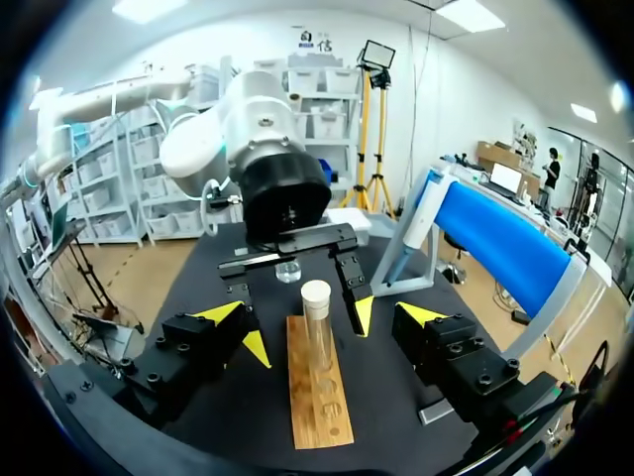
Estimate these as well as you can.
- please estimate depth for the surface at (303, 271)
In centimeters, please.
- Approximately 50 cm
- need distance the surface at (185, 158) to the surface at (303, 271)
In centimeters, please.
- Approximately 36 cm
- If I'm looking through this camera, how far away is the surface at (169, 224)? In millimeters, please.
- Approximately 1801 mm
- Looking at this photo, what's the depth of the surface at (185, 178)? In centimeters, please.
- Approximately 24 cm
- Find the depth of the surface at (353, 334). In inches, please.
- Approximately 13 in
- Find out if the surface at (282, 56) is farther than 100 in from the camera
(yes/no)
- No
